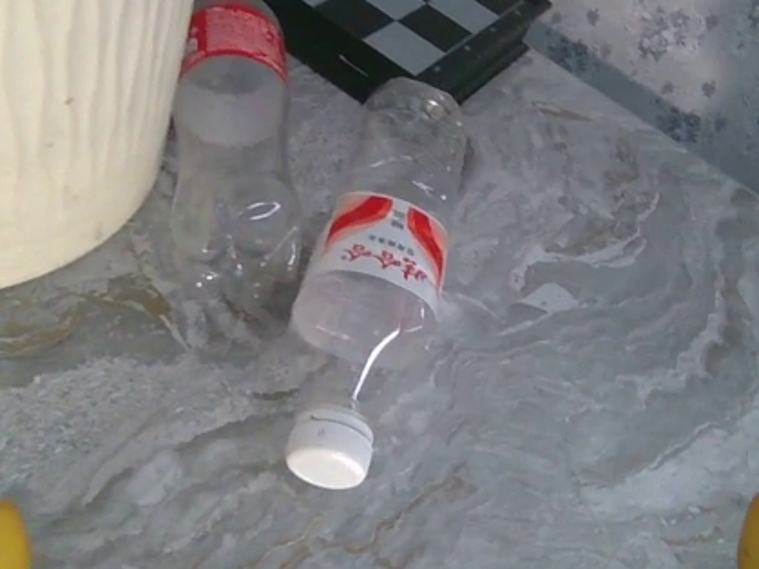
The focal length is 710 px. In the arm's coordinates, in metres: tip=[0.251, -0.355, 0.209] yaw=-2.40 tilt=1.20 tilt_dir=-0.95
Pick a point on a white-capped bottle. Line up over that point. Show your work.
White-capped bottle: pixel (377, 258)
Where the gripper would land: below the picture
Error right in the picture: about 0.036 m
Error up in the picture: about 0.165 m
Picture right, in the arm's axes = (cos(yaw), sin(yaw)) = (cos(-2.40), sin(-2.40)) = (-0.737, -0.675)
Picture up, in the arm's axes = (-sin(yaw), cos(yaw)) = (0.675, -0.737)
Move = error right * picture right + error up * picture up = 0.036 * (-0.737, -0.675) + 0.165 * (0.675, -0.737) = (0.085, -0.146) m
Goal = tip + move = (0.251, -0.355) + (0.085, -0.146) = (0.336, -0.501) m
Length of the move = sqrt(0.085^2 + (-0.146)^2) = 0.169 m
Lined up already (within 0.02 m)? 0.169 >= 0.02, so no
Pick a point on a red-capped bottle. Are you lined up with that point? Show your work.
Red-capped bottle: pixel (229, 107)
Where the gripper would land: below the picture
Error right in the picture: about -0.038 m
Error up in the picture: about 0.260 m
Picture right, in the arm's axes = (cos(yaw), sin(yaw)) = (cos(-2.40), sin(-2.40)) = (-0.737, -0.675)
Picture up, in the arm's axes = (-sin(yaw), cos(yaw)) = (0.675, -0.737)
Move = error right * picture right + error up * picture up = -0.038 * (-0.737, -0.675) + 0.260 * (0.675, -0.737) = (0.204, -0.166) m
Goal = tip + move = (0.251, -0.355) + (0.204, -0.166) = (0.455, -0.521) m
Length of the move = sqrt(0.204^2 + (-0.166)^2) = 0.263 m
Lined up (within 0.02 m)? 0.263 >= 0.02, so no
